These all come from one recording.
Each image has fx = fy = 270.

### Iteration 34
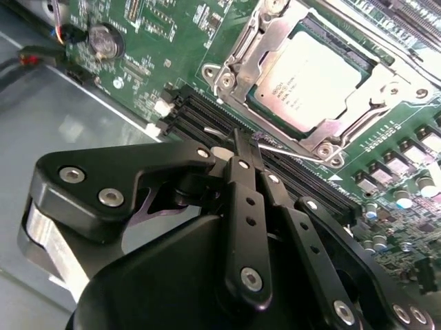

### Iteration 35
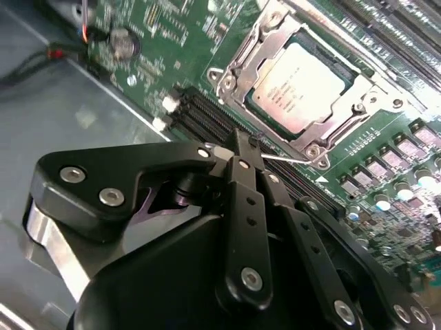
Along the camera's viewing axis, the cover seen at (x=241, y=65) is 0.164 m out.
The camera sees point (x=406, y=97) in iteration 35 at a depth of 0.144 m.
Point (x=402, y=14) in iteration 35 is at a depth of 0.126 m.
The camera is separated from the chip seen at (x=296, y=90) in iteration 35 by 0.158 m.
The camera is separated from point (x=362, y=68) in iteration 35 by 0.143 m.
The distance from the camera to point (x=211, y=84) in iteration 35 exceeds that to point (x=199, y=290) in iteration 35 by 0.123 m.
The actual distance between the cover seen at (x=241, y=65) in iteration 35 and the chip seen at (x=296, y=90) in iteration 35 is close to 0.036 m.
